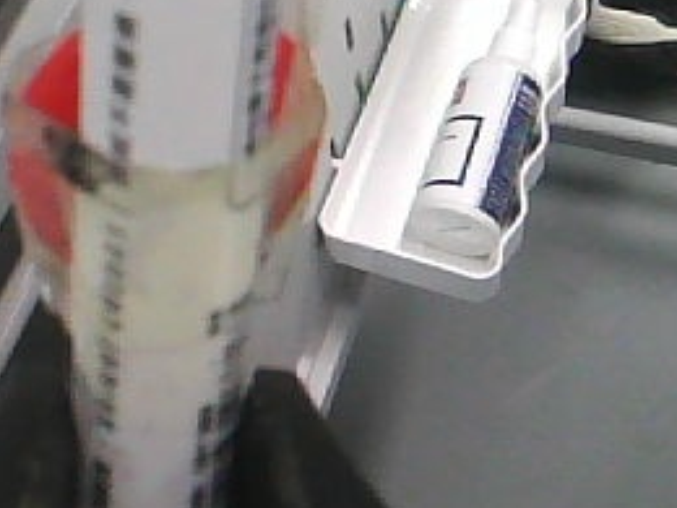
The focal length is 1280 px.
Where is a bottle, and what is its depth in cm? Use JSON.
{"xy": [472, 194], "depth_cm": 57.7}
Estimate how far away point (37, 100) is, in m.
0.109
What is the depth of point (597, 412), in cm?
101.0
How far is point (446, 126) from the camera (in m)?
0.611
